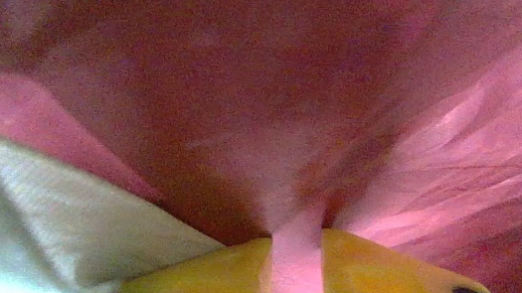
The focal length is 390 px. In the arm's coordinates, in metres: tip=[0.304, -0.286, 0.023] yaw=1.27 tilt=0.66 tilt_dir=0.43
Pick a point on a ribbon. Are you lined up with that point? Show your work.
Ribbon: pixel (52, 236)
Where the gripper would land, going straight down: (287, 242)
Offset right in the picture ~ -0.038 m
Offset up in the picture ~ 0.034 m
Picture right, in the arm's axes = (cos(yaw), sin(yaw)) = (cos(1.27), sin(1.27)) = (0.296, 0.955)
Picture up, in the arm's axes = (-sin(yaw), cos(yaw)) = (-0.955, 0.296)
Move = offset right * picture right + offset up * picture up = -0.038 * (0.296, 0.955) + 0.034 * (-0.955, 0.296) = (-0.044, -0.026) m
Target = tip + move = (0.304, -0.286) + (-0.044, -0.026) = (0.260, -0.312) m
Length of the move = sqrt((-0.044)**2 + (-0.026)**2) = 0.051 m
Lined up (within 0.02 m)? 0.051 >= 0.02, so no
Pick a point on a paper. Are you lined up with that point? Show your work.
Paper: pixel (289, 68)
Where the gripper would land, going straight down: (287, 242)
Offset right in the picture ~ 0.006 m
Offset up in the picture ~ 0.053 m
Picture right, in the arm's axes = (cos(yaw), sin(yaw)) = (cos(1.27), sin(1.27)) = (0.296, 0.955)
Picture up, in the arm's axes = (-sin(yaw), cos(yaw)) = (-0.955, 0.296)
Move = offset right * picture right + offset up * picture up = 0.006 * (0.296, 0.955) + 0.053 * (-0.955, 0.296) = (-0.049, 0.021) m
Target = tip + move = (0.304, -0.286) + (-0.049, 0.021) = (0.255, -0.265) m
Length of the move = sqrt((-0.049)**2 + 0.021**2) = 0.053 m
Lined up (within 0.02 m)? 0.053 >= 0.02, so no
